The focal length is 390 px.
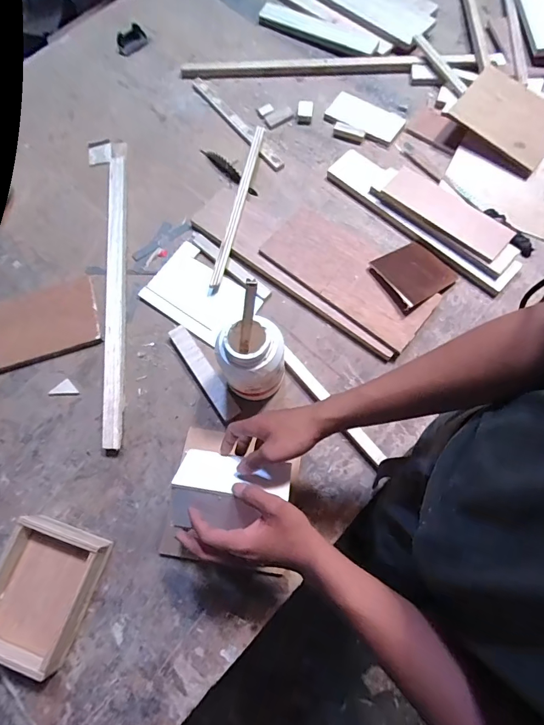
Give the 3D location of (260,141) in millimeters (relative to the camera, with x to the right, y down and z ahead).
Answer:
(-24, -465, 814)

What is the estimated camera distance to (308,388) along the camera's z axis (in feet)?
2.099

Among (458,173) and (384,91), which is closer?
(458,173)

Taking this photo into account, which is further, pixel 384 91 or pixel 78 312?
pixel 384 91

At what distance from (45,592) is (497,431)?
1.988 feet

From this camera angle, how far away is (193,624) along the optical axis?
21.32 inches

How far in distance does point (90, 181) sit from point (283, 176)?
41.0cm

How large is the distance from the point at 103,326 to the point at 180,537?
0.400m

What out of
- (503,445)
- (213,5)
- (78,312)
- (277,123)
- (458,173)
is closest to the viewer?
(503,445)

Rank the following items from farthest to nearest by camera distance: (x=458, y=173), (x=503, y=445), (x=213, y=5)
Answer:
(x=213, y=5)
(x=458, y=173)
(x=503, y=445)

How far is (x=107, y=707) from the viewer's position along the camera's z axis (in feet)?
1.682

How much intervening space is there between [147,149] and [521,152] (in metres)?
0.761

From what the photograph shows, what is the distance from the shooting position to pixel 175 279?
28.68 inches

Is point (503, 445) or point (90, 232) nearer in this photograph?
point (503, 445)

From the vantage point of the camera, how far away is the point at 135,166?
81.4 cm

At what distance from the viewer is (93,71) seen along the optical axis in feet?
3.049

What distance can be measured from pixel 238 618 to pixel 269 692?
91.4 cm

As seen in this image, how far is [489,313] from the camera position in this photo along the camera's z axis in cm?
69.1

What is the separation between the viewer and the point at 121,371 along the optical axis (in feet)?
2.127

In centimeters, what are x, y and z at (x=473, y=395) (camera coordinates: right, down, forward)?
(19.4, 3.1, 37.2)

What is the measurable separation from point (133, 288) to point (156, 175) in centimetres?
27.5

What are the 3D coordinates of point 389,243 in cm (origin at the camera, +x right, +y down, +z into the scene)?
(22.4, -22.7, 73.6)

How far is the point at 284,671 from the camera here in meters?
1.206
